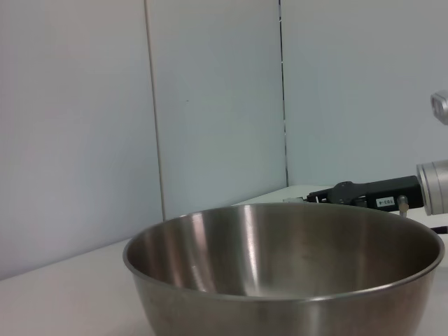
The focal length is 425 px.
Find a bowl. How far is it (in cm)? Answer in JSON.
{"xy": [280, 274], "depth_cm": 40.4}
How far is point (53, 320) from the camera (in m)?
0.41
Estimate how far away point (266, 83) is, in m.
0.90
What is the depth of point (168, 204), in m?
0.71
